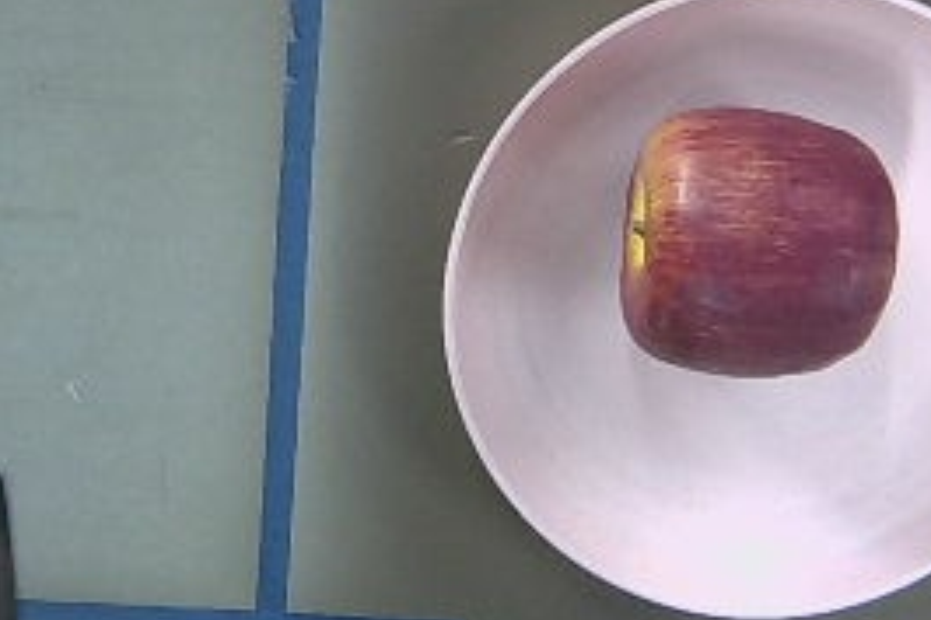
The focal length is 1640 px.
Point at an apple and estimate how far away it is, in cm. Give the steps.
Pixel: (761, 211)
Edges: (624, 230), (895, 257)
Size in the image = sqrt((895 - 624)^2 + (257 - 230)^2) = 272 px
True size ≈ 7.1 cm
Distance = focal length * true size / size in the image = 1640 * 7.1 / 272 = 42.8 cm
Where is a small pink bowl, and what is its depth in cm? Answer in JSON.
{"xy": [740, 499], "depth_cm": 51.3}
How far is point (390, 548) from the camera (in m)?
0.522
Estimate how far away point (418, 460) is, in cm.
51.7
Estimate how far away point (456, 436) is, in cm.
51.6
